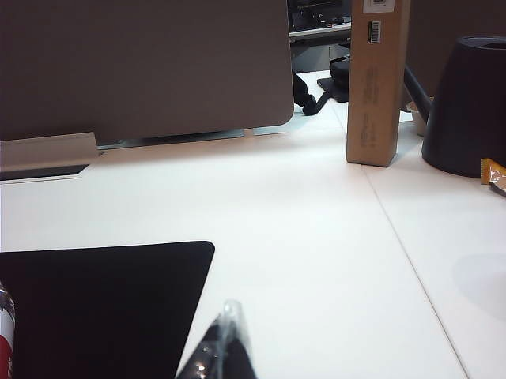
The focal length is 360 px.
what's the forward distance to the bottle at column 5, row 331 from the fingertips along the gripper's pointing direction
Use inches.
around 4.9 inches
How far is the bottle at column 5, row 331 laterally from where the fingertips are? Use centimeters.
left 20.3 centimeters
